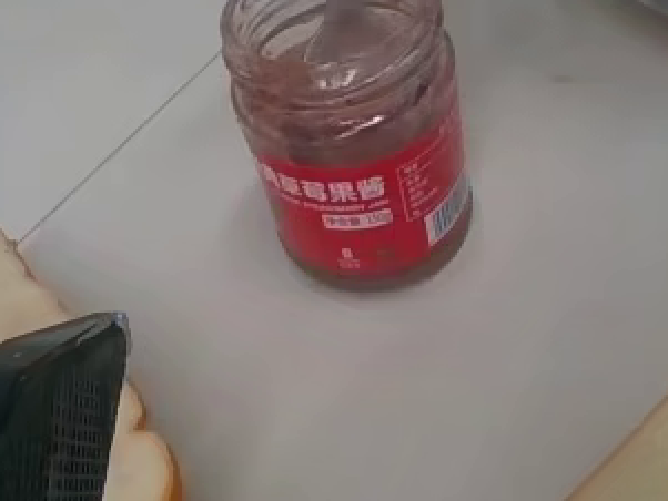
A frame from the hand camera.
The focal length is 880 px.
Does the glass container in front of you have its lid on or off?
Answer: Its lid is off, leaving the top open.
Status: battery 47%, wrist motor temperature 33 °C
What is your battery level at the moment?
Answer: My battery is at 47%.
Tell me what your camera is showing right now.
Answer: I see an open glass jar with a red label on a pale surface, with part of some bread and a dark gripper finger at the lower left.
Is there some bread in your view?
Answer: Yes, part of some bread is visible at the lower left.
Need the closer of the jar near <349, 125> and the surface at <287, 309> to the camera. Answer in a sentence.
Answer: Measured from the camera, the closer of the jar near <349, 125> and the surface at <287, 309> is the jar near <349, 125>.
